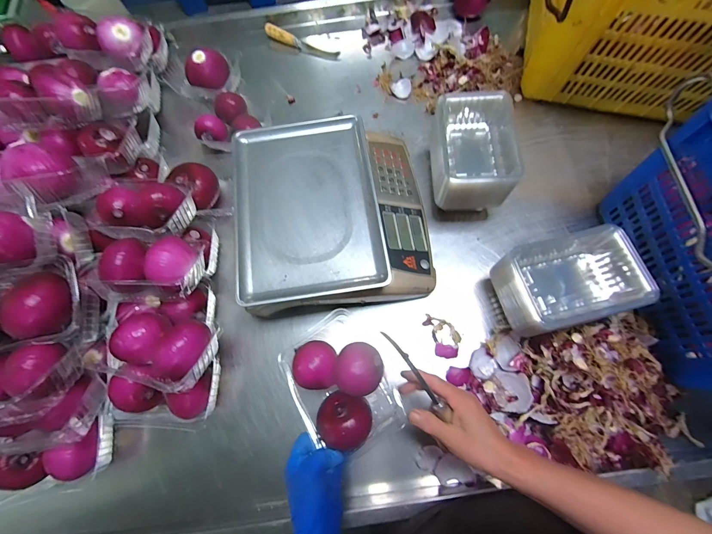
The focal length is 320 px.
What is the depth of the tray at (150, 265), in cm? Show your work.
Edge pixels: (97, 274), (204, 267)
True span across the view ≈ 18.0 cm
Span in the image = √((204 − 97)² + (274 − 267)²) = 107 px
Depth = focal length × true span ÷ span in the image = 320 × 18.0 ÷ 107 = 53.8 cm
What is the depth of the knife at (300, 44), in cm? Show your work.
Edge pixels: (264, 28), (337, 59)
True span across the view ≈ 19.5 cm
Span in the image = √((337 − 264)² + (59 − 28)²) = 79 px
Depth = focal length × true span ÷ span in the image = 320 × 19.5 ÷ 79 = 79.0 cm
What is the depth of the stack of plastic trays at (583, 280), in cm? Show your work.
Edge pixels: (489, 303), (645, 264)
True span across the view ≈ 25.5 cm
Span in the image = √((645 − 489)² + (303 − 264)²) = 161 px
Depth = focal length × true span ÷ span in the image = 320 × 25.5 ÷ 161 = 50.7 cm
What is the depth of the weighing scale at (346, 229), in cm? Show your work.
Edge pixels: (234, 216), (426, 217)
True span across the view ≈ 35.4 cm
Span in the image = √((426 − 234)² + (217 − 216)²) = 192 px
Depth = focal length × true span ÷ span in the image = 320 × 35.4 ÷ 192 = 59.0 cm
